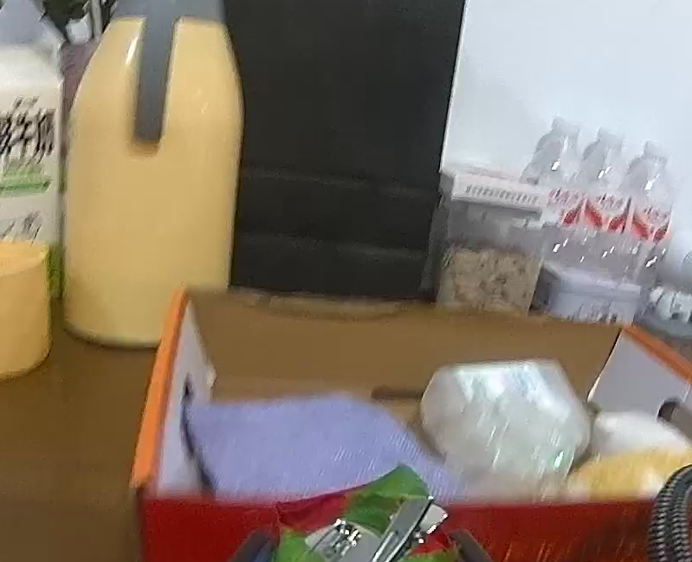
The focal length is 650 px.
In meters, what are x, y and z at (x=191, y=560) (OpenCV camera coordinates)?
(-0.053, 0.092, 0.198)

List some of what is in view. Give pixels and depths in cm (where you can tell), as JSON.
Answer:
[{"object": "yellow jug", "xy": [155, 190], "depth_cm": 45.2}, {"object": "red cardboard box", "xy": [211, 520], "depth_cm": 19.4}, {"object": "clear bag", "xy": [501, 407]}, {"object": "purple cloth", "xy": [298, 442], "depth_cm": 29.6}]

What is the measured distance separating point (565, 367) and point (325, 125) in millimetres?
312

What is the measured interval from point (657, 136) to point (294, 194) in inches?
18.63

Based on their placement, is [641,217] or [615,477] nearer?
[615,477]

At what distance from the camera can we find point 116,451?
0.338 metres

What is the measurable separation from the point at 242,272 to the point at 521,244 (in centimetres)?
27.6

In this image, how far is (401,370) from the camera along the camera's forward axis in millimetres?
443

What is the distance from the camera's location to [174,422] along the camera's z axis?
267 mm

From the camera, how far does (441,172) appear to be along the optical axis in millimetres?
613

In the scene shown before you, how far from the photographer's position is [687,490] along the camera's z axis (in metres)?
0.183

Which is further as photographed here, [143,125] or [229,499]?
[143,125]

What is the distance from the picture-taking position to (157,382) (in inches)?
10.48

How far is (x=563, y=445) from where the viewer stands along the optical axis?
0.944 ft

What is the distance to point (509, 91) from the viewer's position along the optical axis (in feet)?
2.344

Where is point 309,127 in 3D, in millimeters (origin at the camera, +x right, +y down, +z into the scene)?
(-34, -146, 601)

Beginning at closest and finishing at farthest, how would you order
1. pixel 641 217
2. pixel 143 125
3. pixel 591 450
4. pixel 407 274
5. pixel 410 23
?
pixel 591 450
pixel 143 125
pixel 410 23
pixel 407 274
pixel 641 217

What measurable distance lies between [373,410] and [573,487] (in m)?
0.108
